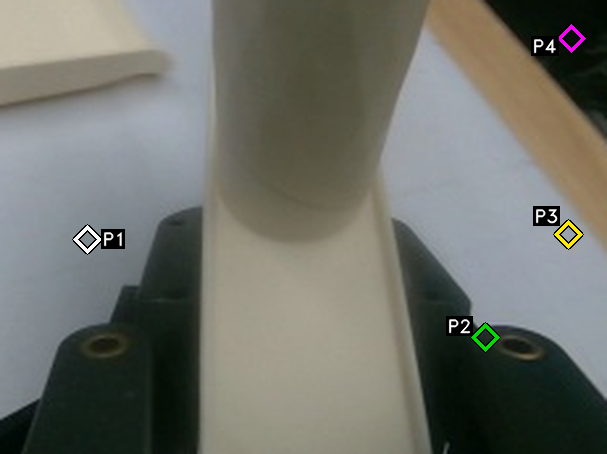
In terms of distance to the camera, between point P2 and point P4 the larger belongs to point P4.
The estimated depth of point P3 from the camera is 24.9 cm.
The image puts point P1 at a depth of 16.1 cm.
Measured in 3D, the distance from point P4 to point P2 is 165.5 cm.
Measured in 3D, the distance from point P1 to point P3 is 19.2 cm.
